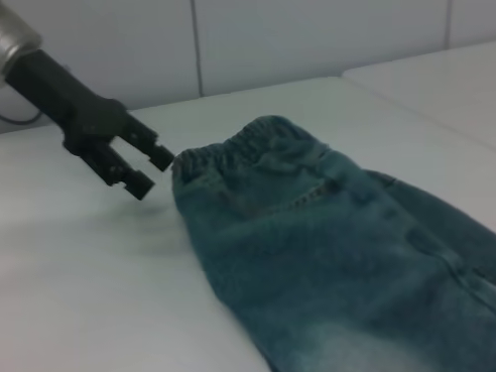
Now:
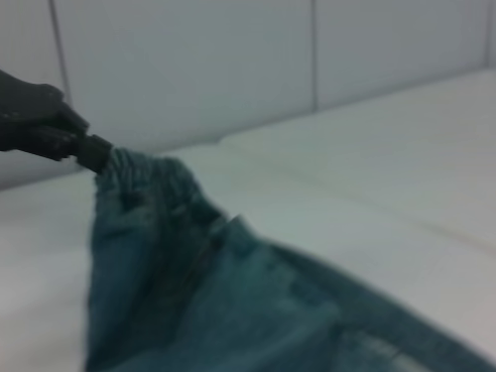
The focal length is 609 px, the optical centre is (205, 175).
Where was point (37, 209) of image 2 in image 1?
[164, 131]
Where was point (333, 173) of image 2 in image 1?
[461, 116]
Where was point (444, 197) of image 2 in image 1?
out of view
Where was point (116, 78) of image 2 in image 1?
[244, 5]
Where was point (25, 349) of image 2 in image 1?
[160, 259]
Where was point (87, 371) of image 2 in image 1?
[215, 285]
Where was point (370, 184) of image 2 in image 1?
out of view
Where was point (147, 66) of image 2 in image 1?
out of view
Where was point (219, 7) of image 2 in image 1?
out of view
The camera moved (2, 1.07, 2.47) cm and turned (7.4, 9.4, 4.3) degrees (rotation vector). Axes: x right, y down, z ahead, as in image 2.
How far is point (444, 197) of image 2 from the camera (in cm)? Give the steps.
Match in image 1: out of view, so can't triangulate
Estimated depth ≈ 59.5 cm
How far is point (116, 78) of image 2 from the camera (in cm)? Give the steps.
Match in image 1: (244, 5)
Lens distortion: small
With the camera's turn undone = (244, 5) rotated by (-7.4, -9.4, -4.3) degrees = (134, 88)
Disparity in x = 134 − 116 = 18 px
Pixels from centre = 134 − 205 = -71 px
Depth = (focal length × move right − pixels from centre × move ahead) ÷ disparity = (609 × 2 − (-71) × 2.47) ÷ 18 = (1218 − (-175.37)) ÷ 18 = 1393.37 ÷ 18 = 77.4 cm
